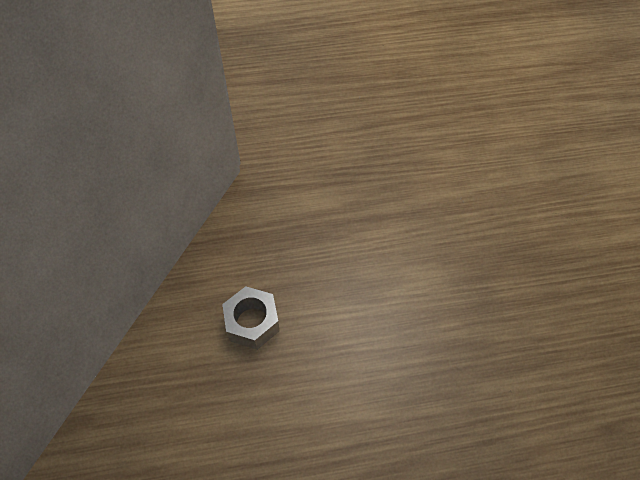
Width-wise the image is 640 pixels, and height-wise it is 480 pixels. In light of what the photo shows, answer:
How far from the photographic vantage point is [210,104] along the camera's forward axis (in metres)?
0.32

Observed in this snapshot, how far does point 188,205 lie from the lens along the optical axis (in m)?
0.34

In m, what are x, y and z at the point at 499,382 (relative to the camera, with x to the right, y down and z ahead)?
(0.110, 0.087, 0.310)

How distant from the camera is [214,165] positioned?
35.1cm

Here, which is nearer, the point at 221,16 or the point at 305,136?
the point at 305,136

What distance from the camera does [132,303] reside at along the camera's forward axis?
317 millimetres

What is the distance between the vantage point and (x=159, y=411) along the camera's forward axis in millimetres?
299

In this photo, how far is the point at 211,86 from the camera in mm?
309

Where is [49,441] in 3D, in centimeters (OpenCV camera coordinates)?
(-15.4, 11.5, 28.8)

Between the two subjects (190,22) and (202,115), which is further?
(202,115)

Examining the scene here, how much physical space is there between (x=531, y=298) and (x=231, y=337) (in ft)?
0.66

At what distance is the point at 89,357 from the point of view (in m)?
0.29

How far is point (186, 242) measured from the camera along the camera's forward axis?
355 mm

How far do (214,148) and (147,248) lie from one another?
0.08 meters

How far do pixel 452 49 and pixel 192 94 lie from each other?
0.937 ft

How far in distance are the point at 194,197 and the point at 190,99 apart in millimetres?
72

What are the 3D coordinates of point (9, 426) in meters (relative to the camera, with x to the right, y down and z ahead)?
(-0.154, 0.092, 0.251)

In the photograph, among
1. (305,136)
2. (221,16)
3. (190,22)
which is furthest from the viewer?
(221,16)

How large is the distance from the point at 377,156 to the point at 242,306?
165 millimetres

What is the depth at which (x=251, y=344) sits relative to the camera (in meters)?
0.31

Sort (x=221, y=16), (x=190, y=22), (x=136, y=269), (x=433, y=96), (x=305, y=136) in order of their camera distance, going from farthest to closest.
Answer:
(x=221, y=16) > (x=433, y=96) > (x=305, y=136) > (x=136, y=269) > (x=190, y=22)

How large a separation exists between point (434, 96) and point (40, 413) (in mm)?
372
